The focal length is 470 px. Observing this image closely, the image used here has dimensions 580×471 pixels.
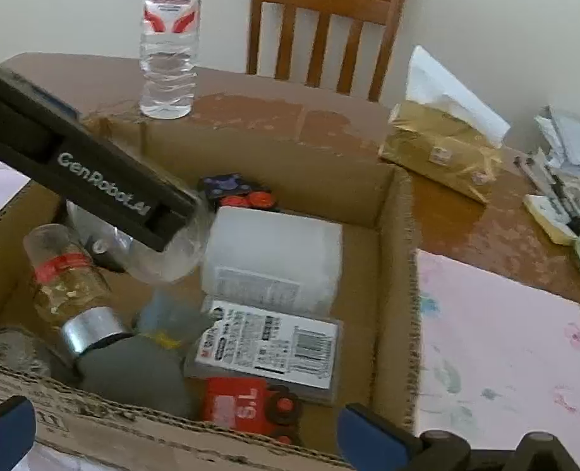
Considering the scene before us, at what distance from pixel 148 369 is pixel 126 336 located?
2.3 cm

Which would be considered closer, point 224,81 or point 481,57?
point 224,81

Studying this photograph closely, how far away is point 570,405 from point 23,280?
0.42 meters

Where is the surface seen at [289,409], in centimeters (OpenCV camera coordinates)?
(0.1, 8.4, 21.9)

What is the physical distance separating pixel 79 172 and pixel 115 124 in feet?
0.84

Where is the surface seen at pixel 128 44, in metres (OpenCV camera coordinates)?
(-0.449, -0.584, 1.265)

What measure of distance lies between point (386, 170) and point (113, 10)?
3.876 feet

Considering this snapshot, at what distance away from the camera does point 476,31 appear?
110.0cm

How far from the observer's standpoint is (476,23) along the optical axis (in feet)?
3.56

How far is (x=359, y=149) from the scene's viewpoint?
522mm

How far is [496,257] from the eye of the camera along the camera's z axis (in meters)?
0.42

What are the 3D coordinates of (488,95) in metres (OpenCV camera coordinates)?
(0.569, -0.398, 1.199)

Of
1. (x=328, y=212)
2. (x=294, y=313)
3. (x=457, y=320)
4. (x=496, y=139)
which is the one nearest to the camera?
(x=294, y=313)

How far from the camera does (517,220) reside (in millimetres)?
481

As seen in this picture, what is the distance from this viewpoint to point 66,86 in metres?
0.55

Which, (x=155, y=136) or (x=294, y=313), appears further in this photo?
(x=155, y=136)

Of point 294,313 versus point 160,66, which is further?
point 160,66

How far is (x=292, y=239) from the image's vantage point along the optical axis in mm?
291

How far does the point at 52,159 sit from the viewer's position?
0.12 metres

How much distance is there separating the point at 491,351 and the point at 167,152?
0.30 metres

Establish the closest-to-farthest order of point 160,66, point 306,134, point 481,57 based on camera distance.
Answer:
point 160,66 → point 306,134 → point 481,57

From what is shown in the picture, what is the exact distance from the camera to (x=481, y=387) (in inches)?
11.93

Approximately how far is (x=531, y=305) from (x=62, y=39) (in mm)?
1441
